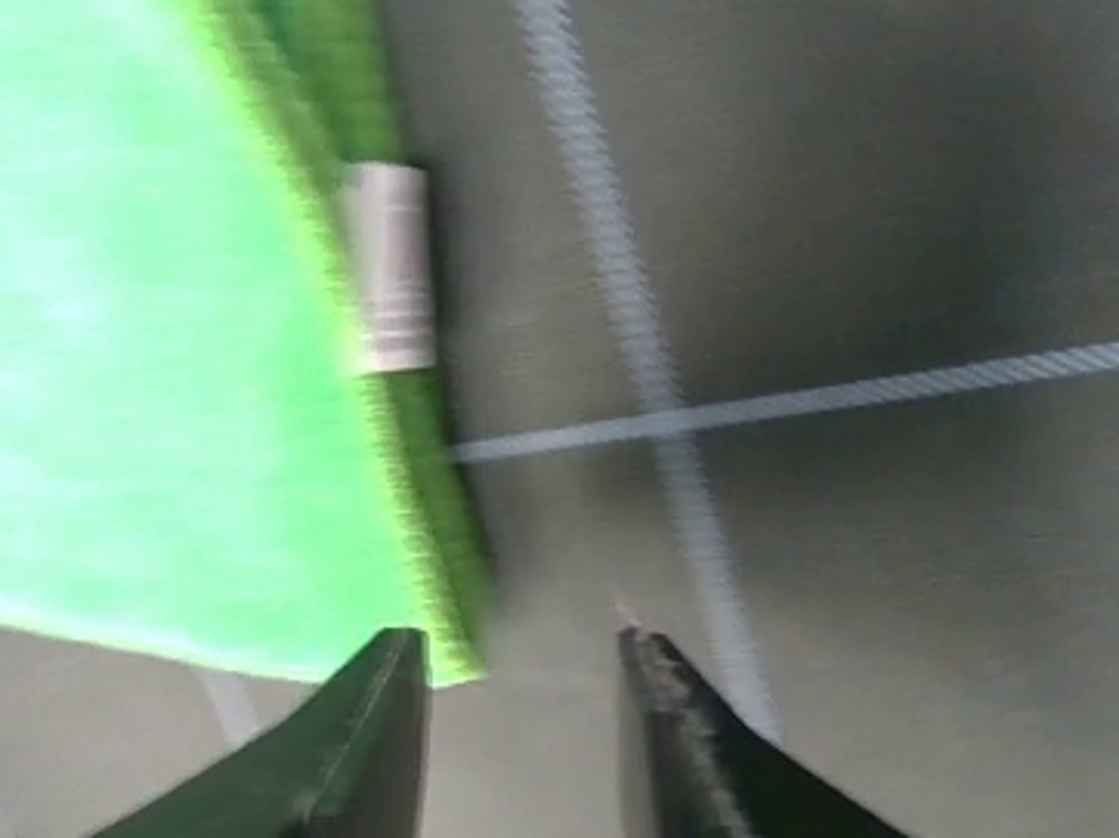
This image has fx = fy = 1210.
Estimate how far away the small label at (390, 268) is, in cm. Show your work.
Real span ≈ 2.6 cm
Opposite edges: (384, 166), (397, 370)
Span in the image = √((397 − 384)² + (370 − 166)²) = 204 px
Distance = focal length × real span ÷ span in the image = 1210 × 2.6 ÷ 204 = 15.4 cm
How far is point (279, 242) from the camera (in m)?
0.156
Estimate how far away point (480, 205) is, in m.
0.152
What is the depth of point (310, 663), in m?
0.189
